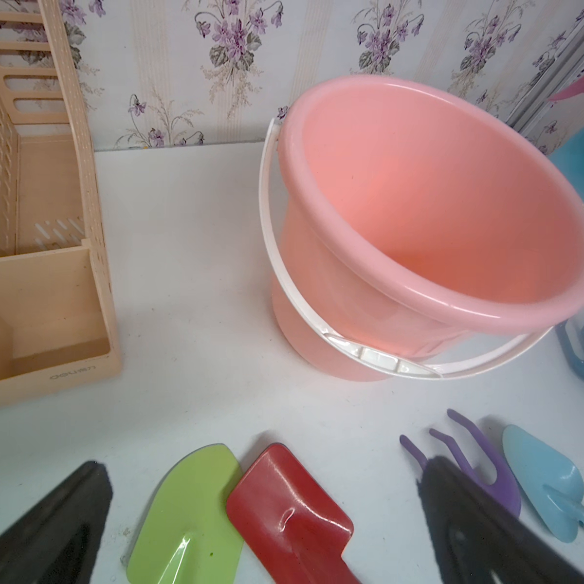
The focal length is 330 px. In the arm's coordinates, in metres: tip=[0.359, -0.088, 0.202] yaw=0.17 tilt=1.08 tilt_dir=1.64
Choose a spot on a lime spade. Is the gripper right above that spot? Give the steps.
Lime spade: pixel (185, 520)
Where the gripper would land: (222, 508)
Gap right in the image ≈ -0.027 m
Gap up in the image ≈ -0.008 m
Image right, in the arm's axes = (cos(yaw), sin(yaw)) = (cos(0.17), sin(0.17)) = (0.986, 0.169)
Image up, in the arm's axes = (-sin(yaw), cos(yaw)) = (-0.169, 0.986)
Move = gap right * image right + gap up * image up = -0.027 * (0.986, 0.169) + (-0.008) * (-0.169, 0.986) = (-0.025, -0.012) m
New position = tip + move = (0.359, -0.088) + (-0.025, -0.012) = (0.334, -0.100) m
Length of the move = sqrt((-0.025)^2 + (-0.012)^2) = 0.028 m
Lined up (within 0.02 m)? 0.028 >= 0.02, so no
